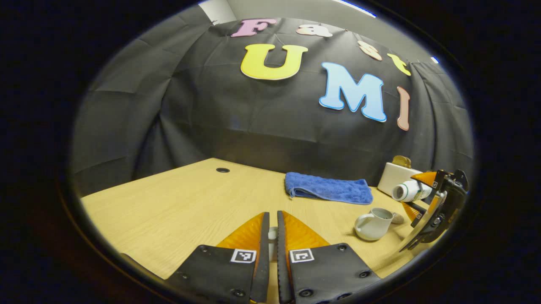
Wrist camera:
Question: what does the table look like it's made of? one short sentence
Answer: It looks like light-coloured wood or a wood-effect laminate.

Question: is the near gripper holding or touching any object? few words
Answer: No object, it looks empty

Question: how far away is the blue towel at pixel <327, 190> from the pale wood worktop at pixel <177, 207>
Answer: ~16.5 inches

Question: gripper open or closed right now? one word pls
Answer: Closed

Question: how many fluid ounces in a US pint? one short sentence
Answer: There are 16 US fluid ounces in a US pint.

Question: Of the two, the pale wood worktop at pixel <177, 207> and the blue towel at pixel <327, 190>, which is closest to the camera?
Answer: the pale wood worktop

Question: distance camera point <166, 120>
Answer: ~20.7 inches

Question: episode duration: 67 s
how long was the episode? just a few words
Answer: 67 seconds

